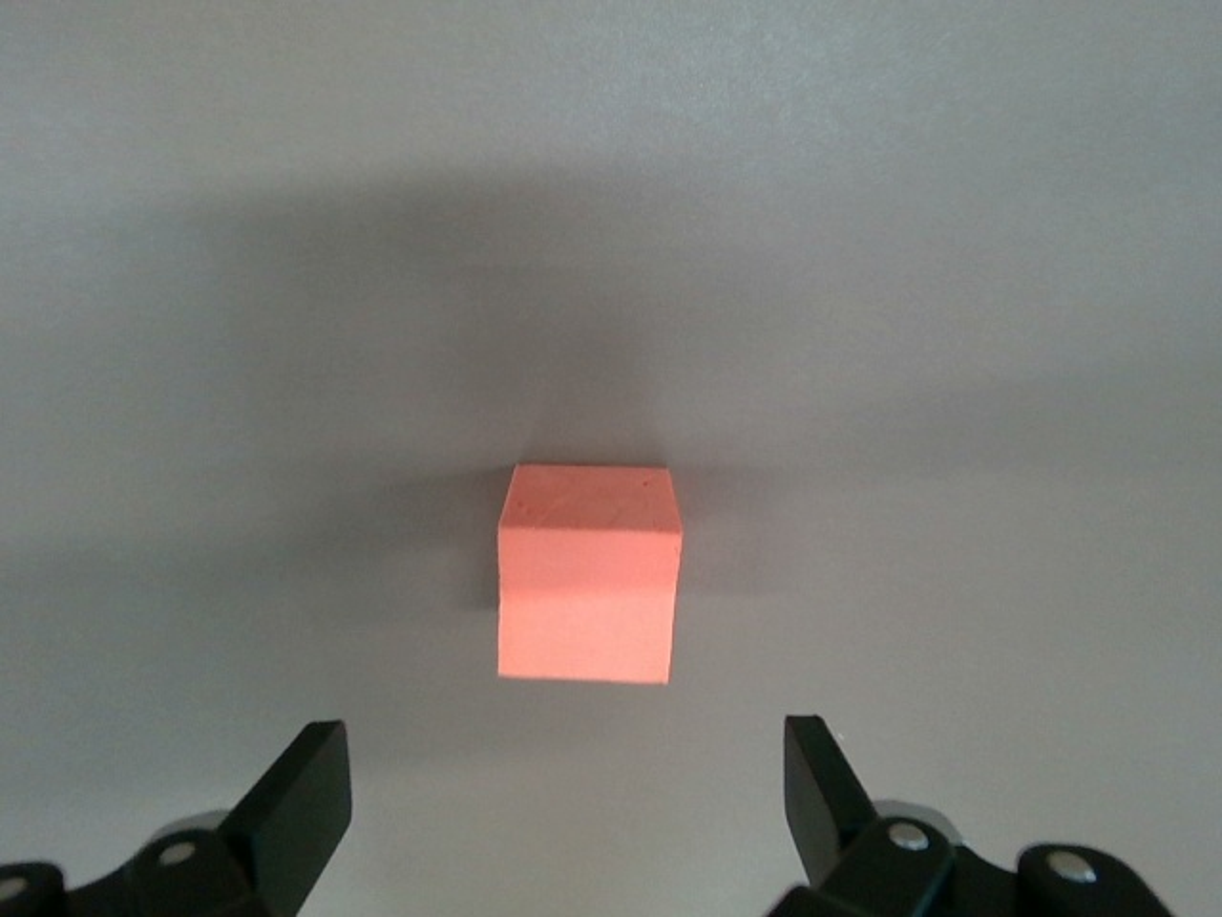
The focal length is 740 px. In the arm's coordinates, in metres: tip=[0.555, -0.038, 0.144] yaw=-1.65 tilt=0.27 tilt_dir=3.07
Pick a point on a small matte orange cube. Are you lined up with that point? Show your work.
Small matte orange cube: pixel (587, 570)
Spot straight below the gripper: (579, 530)
Error right in the picture ≈ 0.003 m
Error up in the picture ≈ -0.013 m
Picture right, in the arm's axes = (cos(yaw), sin(yaw)) = (cos(-1.65), sin(-1.65)) = (-0.079, -0.997)
Picture up, in the arm's axes = (-sin(yaw), cos(yaw)) = (0.997, -0.079)
Move = error right × picture right + error up × picture up = 0.003 × (-0.079, -0.997) + (-0.013) × (0.997, -0.079) = (-0.013, -0.002) m
Goal = tip + move = (0.555, -0.038) + (-0.013, -0.002) = (0.542, -0.040) m
Distance to move = √((-0.013)² + (-0.002)²) = 0.013 m
Lined up (within 0.02 m)? 0.013 < 0.02, so yes
